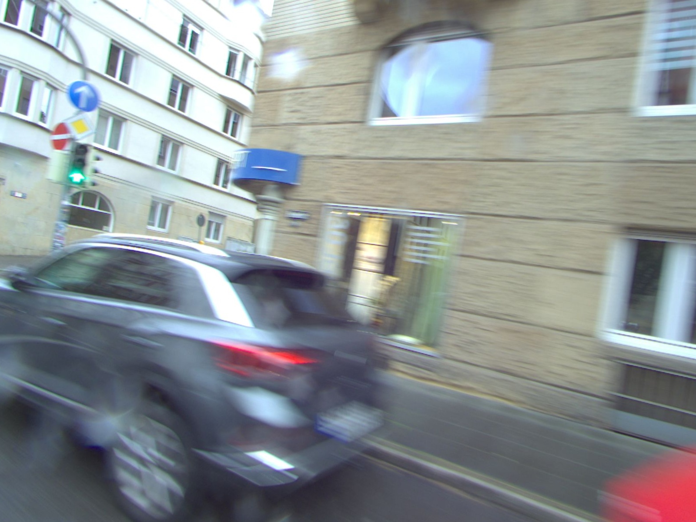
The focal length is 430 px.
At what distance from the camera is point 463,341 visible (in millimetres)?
6052

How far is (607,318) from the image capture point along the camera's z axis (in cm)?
529

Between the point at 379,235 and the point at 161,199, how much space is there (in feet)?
64.7

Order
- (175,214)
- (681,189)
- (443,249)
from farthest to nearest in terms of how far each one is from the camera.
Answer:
(175,214), (443,249), (681,189)

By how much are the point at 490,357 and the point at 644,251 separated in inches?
177

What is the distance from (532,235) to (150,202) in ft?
72.1

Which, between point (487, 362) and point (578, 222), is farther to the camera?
point (487, 362)

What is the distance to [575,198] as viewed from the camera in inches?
217

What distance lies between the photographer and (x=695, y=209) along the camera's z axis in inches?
189

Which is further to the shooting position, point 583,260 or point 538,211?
point 538,211

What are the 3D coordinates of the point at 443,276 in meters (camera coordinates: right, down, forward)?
(1.53, 0.25, 6.84)

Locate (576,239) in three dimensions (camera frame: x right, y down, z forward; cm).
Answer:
(297, -27, 545)

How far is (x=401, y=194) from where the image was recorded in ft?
22.6

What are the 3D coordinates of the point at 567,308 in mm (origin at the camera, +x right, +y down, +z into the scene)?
(2837, 585, 5402)

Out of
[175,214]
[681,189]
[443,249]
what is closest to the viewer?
[681,189]

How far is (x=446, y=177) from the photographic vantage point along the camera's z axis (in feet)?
21.3

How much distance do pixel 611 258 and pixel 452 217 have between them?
2.18m

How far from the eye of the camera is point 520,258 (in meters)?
5.79

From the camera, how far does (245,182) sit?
881cm

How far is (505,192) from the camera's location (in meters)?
5.99

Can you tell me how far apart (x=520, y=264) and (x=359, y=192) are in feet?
9.47

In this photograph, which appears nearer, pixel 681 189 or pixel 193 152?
pixel 681 189

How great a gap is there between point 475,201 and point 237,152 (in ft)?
15.6
